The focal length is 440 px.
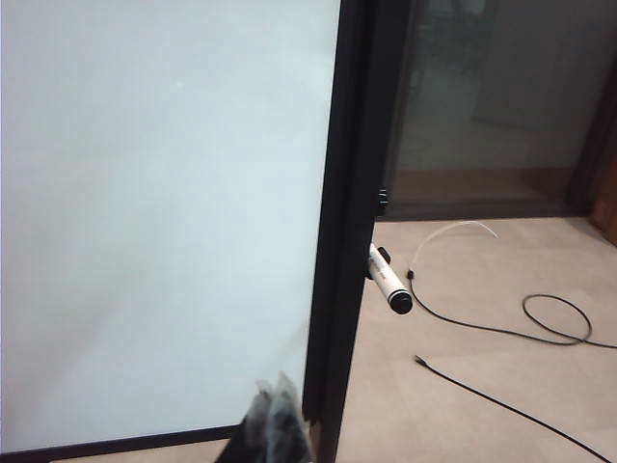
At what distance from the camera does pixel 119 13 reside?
0.752 feet

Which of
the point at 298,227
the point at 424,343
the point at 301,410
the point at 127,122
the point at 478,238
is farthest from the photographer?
the point at 478,238

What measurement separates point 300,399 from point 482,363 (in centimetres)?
116.1

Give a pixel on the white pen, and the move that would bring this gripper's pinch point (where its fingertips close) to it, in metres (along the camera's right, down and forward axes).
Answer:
[388,280], offset (0.060, -0.003, 0.204)

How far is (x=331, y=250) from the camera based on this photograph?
31.8cm

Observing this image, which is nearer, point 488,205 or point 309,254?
point 309,254

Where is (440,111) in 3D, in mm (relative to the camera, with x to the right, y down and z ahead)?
(555, -522, 1935)

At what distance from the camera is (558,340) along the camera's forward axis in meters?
1.503

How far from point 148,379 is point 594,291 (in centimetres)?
191.1

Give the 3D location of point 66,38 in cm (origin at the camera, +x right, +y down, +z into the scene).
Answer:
(-13.0, -10.0, 23.0)

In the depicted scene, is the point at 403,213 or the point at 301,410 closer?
the point at 301,410

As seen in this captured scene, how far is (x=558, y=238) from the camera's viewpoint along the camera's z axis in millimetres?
2160

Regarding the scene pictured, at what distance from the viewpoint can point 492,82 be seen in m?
1.912

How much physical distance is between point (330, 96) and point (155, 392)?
0.884ft

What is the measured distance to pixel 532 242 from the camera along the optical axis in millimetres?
2105

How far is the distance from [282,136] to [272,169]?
2.3cm

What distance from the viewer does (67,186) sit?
26.6cm

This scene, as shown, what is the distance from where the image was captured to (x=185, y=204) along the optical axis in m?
0.285
